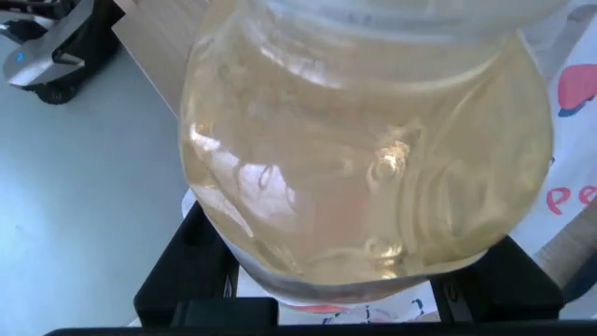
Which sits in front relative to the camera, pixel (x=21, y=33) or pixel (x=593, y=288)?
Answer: Pixel (x=593, y=288).
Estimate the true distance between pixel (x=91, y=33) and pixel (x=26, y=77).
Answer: 0.34 metres.
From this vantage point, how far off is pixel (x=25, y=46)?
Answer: 1.40 metres.
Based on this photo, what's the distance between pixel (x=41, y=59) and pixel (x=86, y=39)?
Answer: 0.20 metres.
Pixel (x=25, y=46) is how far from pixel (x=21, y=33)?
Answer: 0.06 metres.
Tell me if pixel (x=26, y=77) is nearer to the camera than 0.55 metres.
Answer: No.
